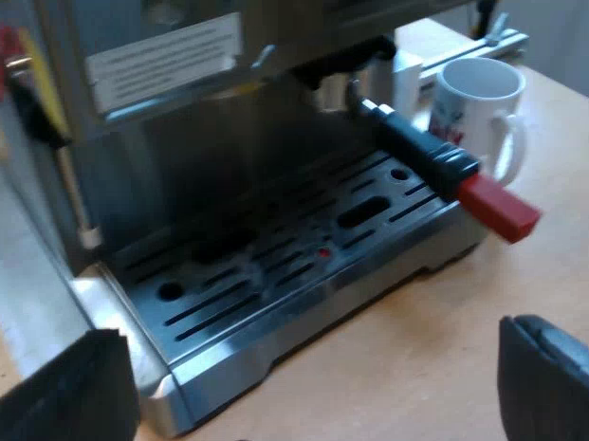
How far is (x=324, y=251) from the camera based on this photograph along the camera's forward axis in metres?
0.436

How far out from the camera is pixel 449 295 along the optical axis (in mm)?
478

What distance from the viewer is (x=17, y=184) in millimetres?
499

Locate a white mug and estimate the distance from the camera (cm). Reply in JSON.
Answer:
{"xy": [482, 104], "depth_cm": 52.8}

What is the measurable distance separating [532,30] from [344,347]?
4.126 ft

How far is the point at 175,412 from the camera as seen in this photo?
1.185 ft

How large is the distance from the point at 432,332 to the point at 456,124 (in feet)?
0.693

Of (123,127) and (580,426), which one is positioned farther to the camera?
(123,127)

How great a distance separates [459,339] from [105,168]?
29.0 centimetres

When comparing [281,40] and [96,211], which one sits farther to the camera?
[96,211]

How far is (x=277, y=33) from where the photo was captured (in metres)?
0.274

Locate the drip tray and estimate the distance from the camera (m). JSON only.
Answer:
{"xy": [302, 270], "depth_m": 0.423}

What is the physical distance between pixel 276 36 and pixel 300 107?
0.647 feet

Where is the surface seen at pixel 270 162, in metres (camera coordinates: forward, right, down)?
(0.484, -0.020, -0.049)

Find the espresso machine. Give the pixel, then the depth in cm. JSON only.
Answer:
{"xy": [178, 119], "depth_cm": 40.6}

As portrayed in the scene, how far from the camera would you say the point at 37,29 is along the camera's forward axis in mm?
216

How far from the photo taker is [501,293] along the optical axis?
48.0cm

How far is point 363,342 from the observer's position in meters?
0.442

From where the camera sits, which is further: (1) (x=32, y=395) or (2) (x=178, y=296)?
(2) (x=178, y=296)

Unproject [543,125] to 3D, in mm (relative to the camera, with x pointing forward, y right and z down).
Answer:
(663, 285, -108)

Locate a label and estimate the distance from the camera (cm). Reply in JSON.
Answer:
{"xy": [163, 57], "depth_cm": 24.5}
